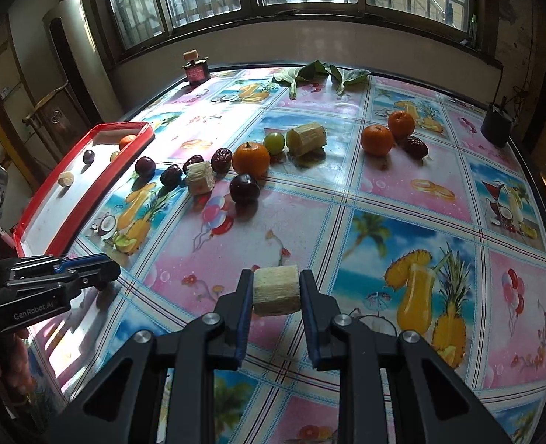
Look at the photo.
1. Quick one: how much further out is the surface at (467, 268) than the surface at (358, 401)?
I'd say 3.7in.
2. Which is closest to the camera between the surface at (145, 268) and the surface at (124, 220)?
the surface at (145, 268)
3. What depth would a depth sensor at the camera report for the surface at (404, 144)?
8.7in, roughly.
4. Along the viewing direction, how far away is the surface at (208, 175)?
Close to 8.3in.
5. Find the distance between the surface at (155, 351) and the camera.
Approximately 2.5in.
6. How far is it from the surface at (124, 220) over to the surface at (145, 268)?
Approximately 3.2in.
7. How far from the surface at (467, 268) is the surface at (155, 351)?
Around 8.5in.
